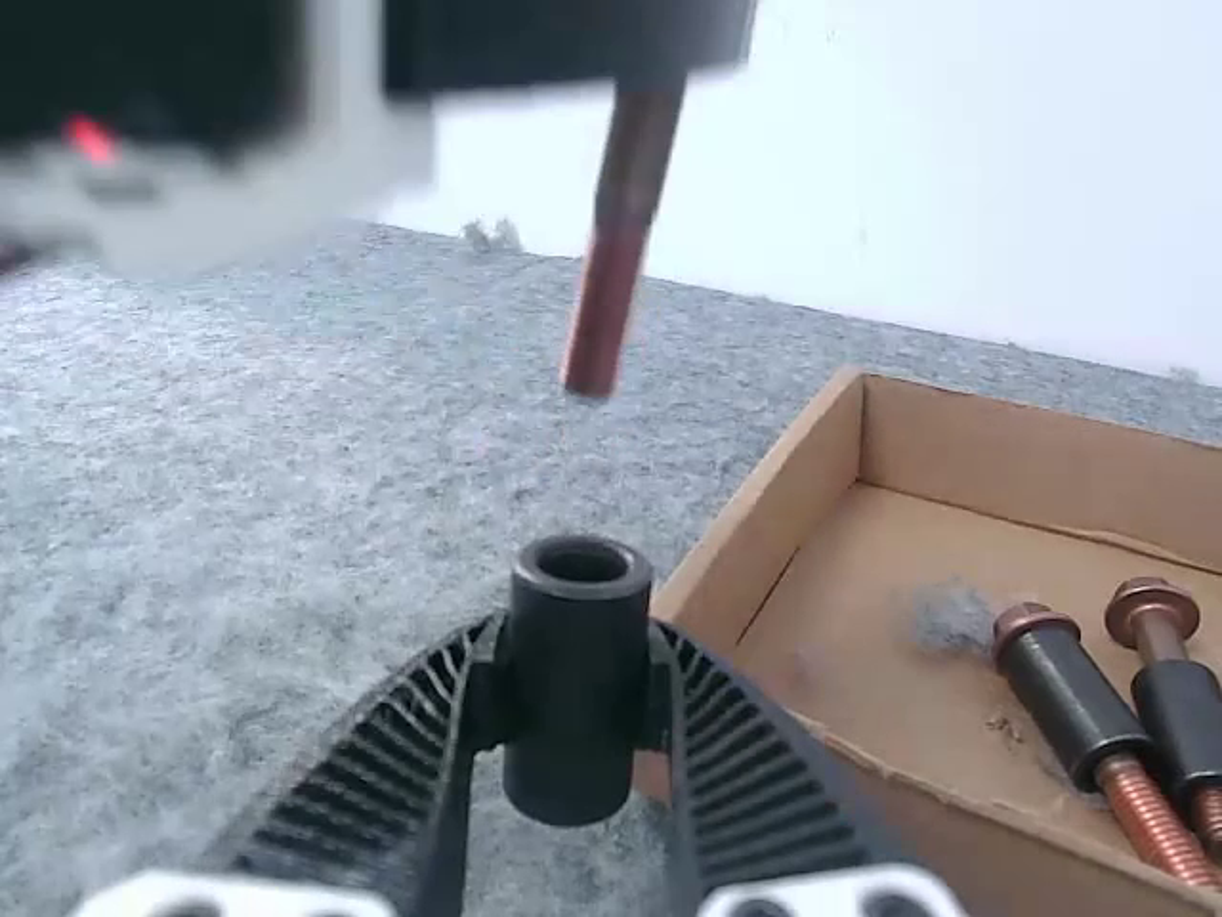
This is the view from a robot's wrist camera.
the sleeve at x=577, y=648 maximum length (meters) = 0.04
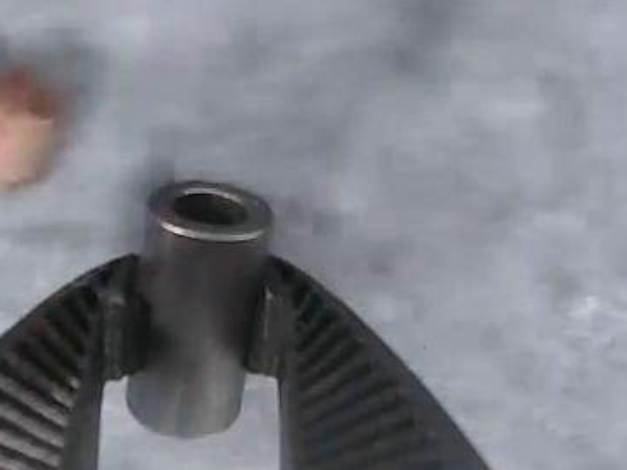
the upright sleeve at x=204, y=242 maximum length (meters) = 0.04
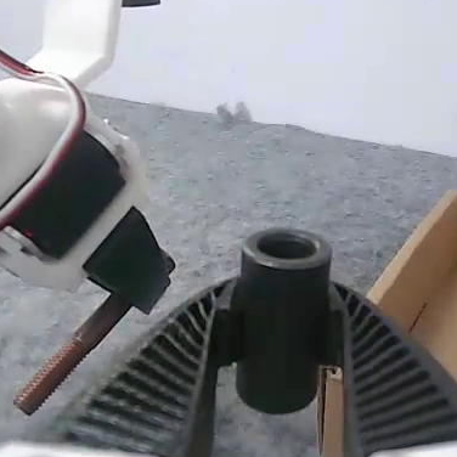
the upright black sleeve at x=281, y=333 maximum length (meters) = 0.04
